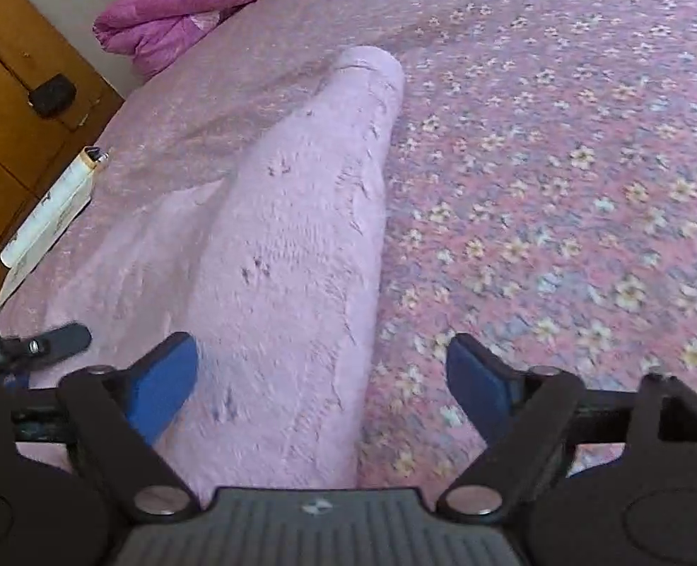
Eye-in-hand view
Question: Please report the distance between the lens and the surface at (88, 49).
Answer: 228.3 centimeters

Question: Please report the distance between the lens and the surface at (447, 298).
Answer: 20.4 centimeters

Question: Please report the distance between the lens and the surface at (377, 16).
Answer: 44.9 centimeters

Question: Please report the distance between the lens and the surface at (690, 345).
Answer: 13.5 centimeters

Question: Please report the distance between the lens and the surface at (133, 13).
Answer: 104.7 centimeters

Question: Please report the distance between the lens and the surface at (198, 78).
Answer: 79.9 centimeters

